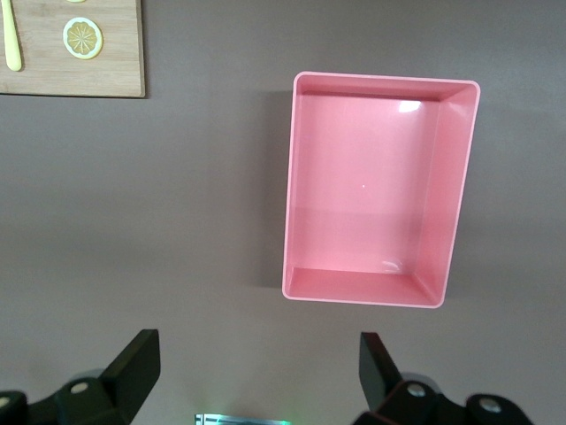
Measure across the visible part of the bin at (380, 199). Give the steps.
Real size ≈ 32.3 cm
Edges: (373, 304), (387, 77)
Size in the image = sqrt((387 - 373)^2 + (304 - 77)^2) = 227 px
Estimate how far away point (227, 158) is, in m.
0.567
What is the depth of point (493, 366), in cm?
63.5
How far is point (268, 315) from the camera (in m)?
0.630
